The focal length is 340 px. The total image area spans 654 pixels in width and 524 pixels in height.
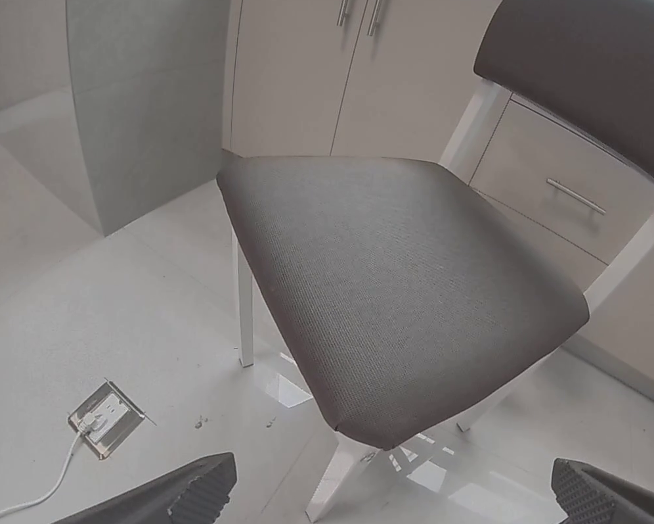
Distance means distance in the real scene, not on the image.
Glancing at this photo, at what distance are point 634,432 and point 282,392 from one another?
1.006 meters

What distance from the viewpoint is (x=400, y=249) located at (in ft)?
1.087

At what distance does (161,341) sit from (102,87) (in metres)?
0.594

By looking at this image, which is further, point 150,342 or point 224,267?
point 224,267

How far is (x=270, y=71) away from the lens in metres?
0.896

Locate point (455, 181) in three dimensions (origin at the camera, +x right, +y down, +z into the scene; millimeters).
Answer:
(200, -132, 509)

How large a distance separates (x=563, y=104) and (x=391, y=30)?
0.483 meters

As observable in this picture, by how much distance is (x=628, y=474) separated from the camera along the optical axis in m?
0.567

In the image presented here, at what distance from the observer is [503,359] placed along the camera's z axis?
25.6 cm

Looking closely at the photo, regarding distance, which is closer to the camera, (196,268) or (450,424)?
(450,424)

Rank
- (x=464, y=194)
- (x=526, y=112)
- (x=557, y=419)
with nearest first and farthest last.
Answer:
(x=464, y=194), (x=526, y=112), (x=557, y=419)

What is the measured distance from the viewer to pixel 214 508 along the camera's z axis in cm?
8.1

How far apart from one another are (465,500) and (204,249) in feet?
2.907

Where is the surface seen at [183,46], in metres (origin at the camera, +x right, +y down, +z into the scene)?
(-0.392, -0.566, 0.807)

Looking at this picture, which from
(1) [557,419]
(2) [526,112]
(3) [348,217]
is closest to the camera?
(3) [348,217]

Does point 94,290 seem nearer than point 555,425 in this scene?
No

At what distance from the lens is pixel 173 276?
2.798 feet

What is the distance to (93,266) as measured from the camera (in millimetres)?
830

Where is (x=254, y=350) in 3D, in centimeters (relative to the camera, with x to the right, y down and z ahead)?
(-16.3, 19.1, 73.6)

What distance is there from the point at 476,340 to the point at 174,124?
39.14 inches

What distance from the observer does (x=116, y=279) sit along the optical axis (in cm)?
81.5

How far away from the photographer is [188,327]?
753mm

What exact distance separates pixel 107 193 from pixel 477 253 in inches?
36.54
